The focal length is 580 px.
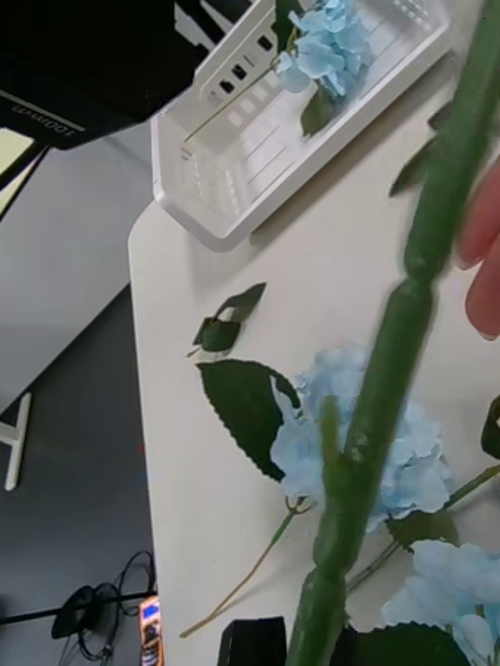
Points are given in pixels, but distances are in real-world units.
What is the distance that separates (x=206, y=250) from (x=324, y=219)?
0.718 feet

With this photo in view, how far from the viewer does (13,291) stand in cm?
275.9

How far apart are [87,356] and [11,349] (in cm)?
39.8

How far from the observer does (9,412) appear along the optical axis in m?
3.266

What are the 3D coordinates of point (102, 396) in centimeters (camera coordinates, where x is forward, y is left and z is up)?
(262.7, 66.1, -28.6)

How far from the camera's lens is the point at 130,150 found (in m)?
2.391

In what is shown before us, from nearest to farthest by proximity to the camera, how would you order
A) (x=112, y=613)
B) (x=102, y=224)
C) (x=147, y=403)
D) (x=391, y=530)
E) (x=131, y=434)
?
(x=391, y=530)
(x=147, y=403)
(x=112, y=613)
(x=131, y=434)
(x=102, y=224)

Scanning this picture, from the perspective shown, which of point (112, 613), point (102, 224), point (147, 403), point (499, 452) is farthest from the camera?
point (102, 224)

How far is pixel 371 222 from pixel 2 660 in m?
2.407

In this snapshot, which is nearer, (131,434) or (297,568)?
(297,568)

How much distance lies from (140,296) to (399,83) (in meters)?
0.474

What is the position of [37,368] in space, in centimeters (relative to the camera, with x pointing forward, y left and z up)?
(310.8, 112.1, -18.9)

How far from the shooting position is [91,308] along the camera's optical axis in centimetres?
291.8

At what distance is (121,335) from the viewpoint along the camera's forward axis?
9.117 feet

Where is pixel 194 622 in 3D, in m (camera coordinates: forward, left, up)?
(0.478, 0.046, -0.243)

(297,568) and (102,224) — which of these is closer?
(297,568)

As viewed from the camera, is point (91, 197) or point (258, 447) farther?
point (91, 197)

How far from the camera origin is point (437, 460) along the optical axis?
36.0 centimetres

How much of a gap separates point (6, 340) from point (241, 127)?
8.010 feet

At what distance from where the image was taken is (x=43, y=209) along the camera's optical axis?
8.198 feet

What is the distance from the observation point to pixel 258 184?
75.1cm

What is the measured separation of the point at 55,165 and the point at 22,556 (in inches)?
64.51

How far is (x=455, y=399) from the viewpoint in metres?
0.396
